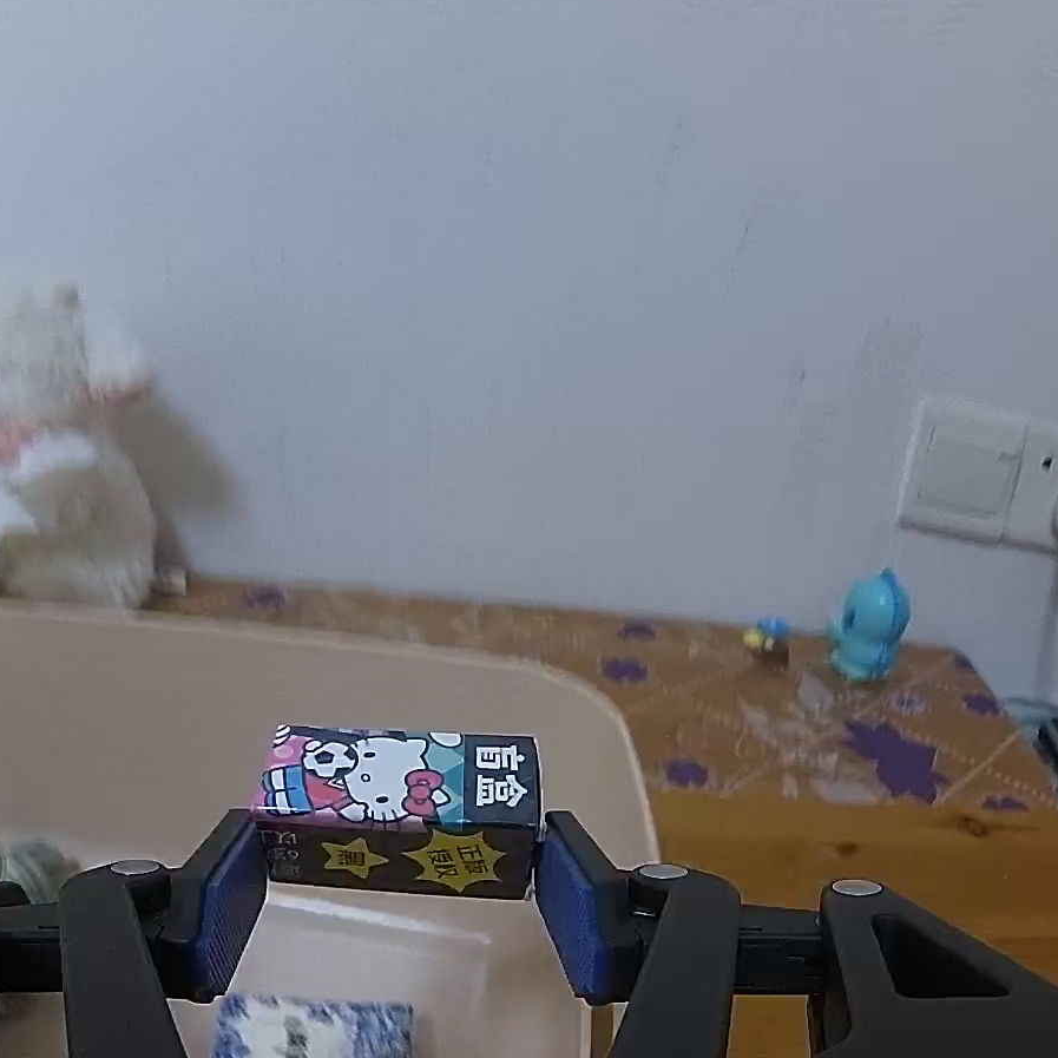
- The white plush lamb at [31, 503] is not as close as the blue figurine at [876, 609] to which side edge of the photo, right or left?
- right
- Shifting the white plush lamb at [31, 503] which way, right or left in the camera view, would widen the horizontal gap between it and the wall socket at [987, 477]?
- left
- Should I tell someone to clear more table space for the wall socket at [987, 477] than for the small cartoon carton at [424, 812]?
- yes
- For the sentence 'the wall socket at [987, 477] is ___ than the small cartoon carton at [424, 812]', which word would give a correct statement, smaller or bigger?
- bigger
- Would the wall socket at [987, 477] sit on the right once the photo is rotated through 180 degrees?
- no
